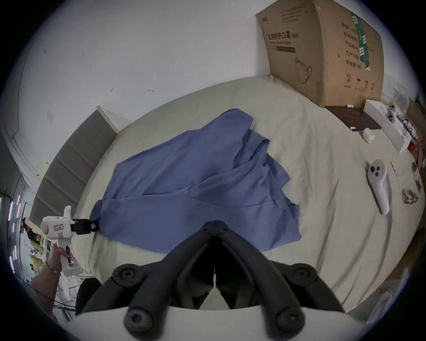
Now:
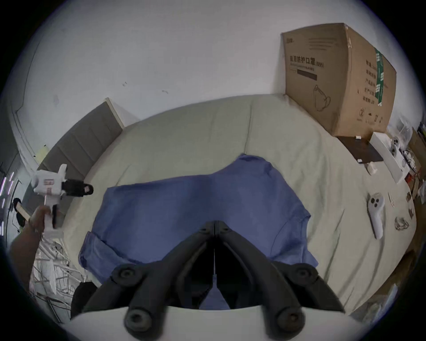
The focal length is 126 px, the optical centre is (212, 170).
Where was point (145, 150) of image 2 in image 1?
[136, 148]
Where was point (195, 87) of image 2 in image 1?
[179, 81]
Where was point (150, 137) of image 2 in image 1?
[140, 136]
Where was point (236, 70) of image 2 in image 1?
[216, 58]
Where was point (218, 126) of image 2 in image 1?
[200, 113]
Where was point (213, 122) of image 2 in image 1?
[195, 111]
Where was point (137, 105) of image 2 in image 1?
[128, 108]
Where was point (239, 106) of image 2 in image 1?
[222, 91]
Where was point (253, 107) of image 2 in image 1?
[236, 90]
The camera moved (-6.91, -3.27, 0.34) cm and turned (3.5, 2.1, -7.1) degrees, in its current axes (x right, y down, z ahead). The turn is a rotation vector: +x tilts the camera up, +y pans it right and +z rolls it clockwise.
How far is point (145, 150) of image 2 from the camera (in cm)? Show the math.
In image 1: (136, 148)
Lens distortion: too large to triangulate
Depth by eye ≈ 54.2 cm
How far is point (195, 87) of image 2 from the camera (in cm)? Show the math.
In image 1: (179, 81)
Lens distortion: too large to triangulate
Depth by eye ≈ 80.0 cm
